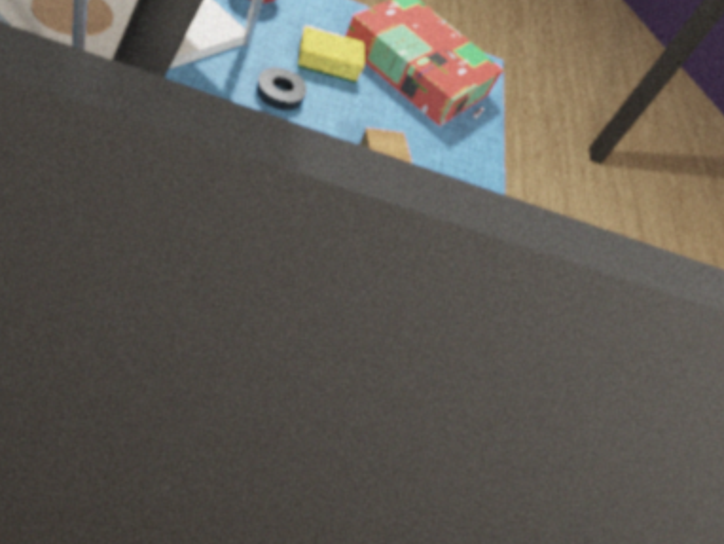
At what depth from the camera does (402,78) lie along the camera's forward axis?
1097 millimetres

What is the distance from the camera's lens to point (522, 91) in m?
2.680

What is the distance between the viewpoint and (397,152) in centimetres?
94.8

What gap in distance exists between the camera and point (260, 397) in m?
0.312

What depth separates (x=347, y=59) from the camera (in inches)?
41.83

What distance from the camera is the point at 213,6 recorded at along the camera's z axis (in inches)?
41.80

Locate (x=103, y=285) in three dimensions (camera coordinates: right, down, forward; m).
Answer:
(-0.089, 0.004, 0.260)

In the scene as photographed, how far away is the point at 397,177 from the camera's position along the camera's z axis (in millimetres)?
217

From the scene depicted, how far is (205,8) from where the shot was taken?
1.054 meters

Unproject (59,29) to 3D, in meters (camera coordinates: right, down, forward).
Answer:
(-0.378, -0.307, 0.931)

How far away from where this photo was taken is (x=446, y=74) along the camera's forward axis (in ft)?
3.565

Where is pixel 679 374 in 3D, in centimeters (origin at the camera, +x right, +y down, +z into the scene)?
(12.0, 3.9, 26.3)
